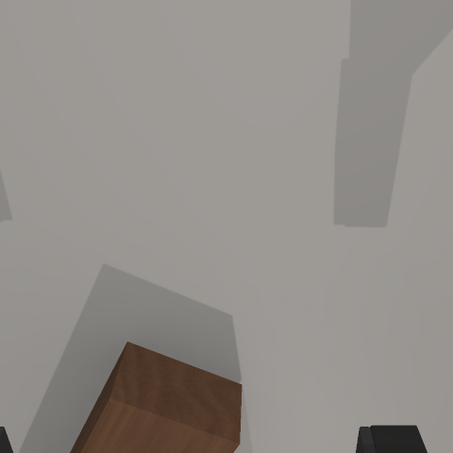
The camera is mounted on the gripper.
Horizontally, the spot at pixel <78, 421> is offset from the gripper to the left.
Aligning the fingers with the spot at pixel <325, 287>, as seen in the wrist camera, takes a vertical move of 1.4 centimeters up.
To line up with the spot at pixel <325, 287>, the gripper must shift right.
